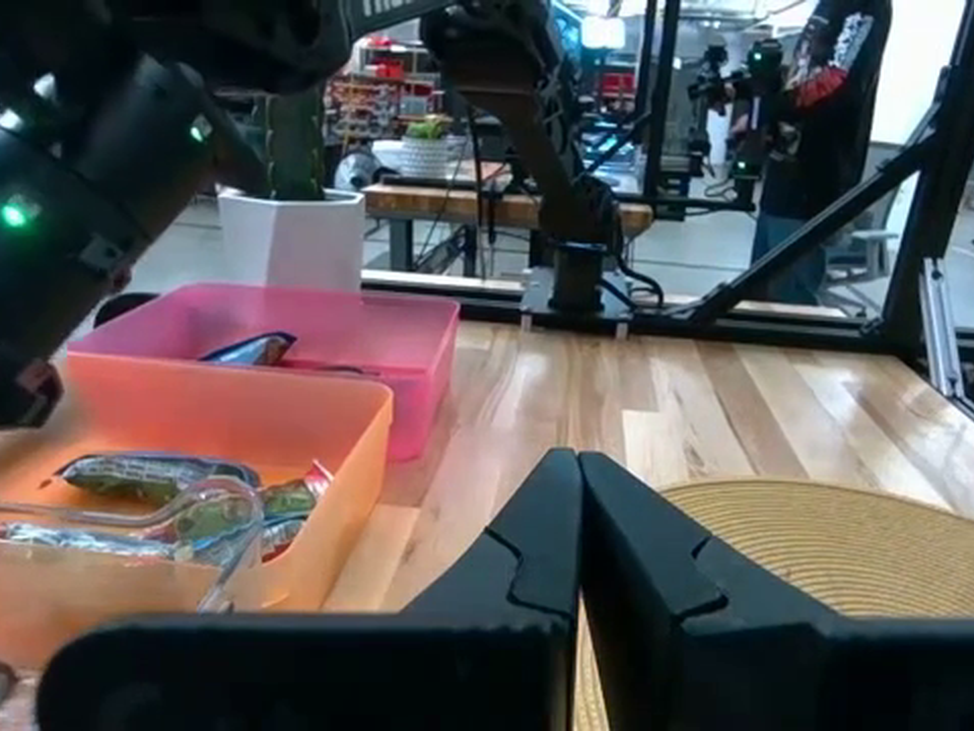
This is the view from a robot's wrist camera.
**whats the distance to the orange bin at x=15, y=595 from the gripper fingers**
Something like 29.6 centimetres.

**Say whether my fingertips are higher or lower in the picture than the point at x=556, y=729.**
In the picture, the fingertips appear higher than the point at x=556, y=729.

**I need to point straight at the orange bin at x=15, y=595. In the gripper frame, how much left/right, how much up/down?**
Move 23.0 centimetres to the left and 13.0 centimetres down.

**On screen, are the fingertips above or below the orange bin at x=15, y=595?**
The fingertips appear above the orange bin at x=15, y=595 in the photo.

